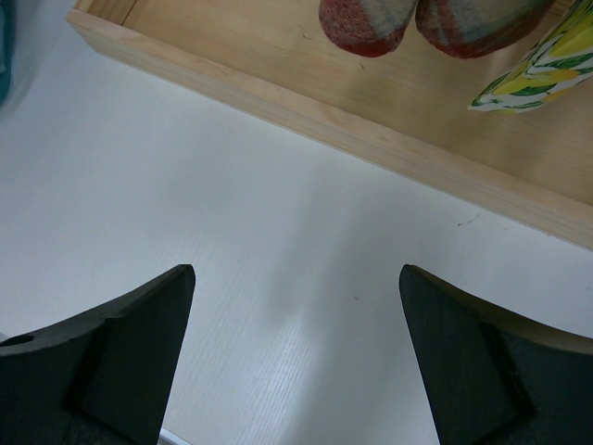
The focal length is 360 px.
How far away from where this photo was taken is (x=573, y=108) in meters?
0.352

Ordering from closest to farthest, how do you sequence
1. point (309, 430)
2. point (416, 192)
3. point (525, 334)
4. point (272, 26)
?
point (525, 334), point (309, 430), point (416, 192), point (272, 26)

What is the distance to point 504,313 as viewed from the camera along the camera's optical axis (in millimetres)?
93

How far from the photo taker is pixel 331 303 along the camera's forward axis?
0.342 meters

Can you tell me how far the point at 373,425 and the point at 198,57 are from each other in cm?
37.7

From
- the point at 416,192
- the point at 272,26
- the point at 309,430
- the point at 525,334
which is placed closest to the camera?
the point at 525,334

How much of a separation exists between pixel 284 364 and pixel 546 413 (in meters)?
0.294

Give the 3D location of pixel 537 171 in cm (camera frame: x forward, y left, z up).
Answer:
(34.4, -22.7, 5.2)

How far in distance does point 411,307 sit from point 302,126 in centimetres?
25.5

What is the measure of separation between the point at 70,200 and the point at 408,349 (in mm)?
375

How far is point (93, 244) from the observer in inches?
14.68

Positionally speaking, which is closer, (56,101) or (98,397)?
(98,397)

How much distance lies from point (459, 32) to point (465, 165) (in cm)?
14.6

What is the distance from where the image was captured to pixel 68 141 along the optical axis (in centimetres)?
39.8

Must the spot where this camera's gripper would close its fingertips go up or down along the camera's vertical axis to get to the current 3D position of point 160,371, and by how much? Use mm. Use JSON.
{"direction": "down", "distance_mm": 27}

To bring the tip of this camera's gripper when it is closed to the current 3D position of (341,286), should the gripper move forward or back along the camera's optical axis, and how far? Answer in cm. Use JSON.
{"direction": "forward", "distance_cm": 19.5}

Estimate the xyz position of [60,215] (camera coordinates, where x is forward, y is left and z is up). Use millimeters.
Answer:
(382, 255, 12)

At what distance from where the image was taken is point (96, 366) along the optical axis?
79mm

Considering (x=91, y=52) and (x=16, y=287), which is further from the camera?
(x=91, y=52)

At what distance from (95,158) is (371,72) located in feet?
1.012

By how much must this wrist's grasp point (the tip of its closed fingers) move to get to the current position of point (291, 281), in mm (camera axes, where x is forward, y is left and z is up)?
(200, 7, -33)

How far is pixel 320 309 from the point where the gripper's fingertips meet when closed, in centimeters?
20.2

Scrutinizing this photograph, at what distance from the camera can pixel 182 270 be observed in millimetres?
139

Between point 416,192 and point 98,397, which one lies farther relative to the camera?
point 416,192

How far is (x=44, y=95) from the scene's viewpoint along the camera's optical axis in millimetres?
412

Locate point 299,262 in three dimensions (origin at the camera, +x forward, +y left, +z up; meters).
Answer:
(0.352, 0.000, -0.035)

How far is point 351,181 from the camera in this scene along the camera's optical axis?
36.2 cm
